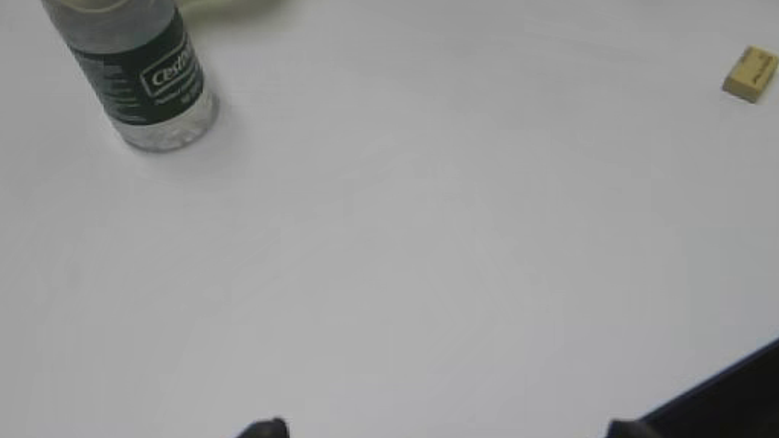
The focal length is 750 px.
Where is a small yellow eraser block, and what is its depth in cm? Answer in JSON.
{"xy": [750, 75], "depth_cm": 43.8}
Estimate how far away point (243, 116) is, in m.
0.445
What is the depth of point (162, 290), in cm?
38.4
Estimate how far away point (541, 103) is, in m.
0.446
